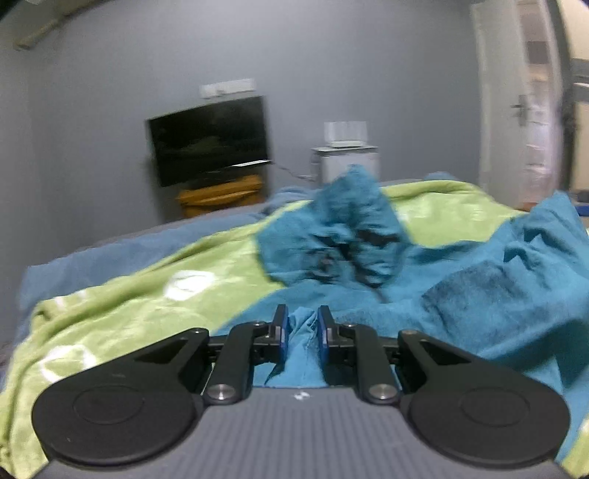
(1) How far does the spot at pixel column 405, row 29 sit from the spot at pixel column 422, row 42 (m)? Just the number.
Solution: 0.19
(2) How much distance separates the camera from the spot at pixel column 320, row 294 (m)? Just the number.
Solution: 0.45
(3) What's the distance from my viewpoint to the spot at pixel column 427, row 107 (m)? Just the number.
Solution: 1.95
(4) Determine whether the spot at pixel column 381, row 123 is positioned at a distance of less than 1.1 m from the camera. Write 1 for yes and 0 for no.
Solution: 0
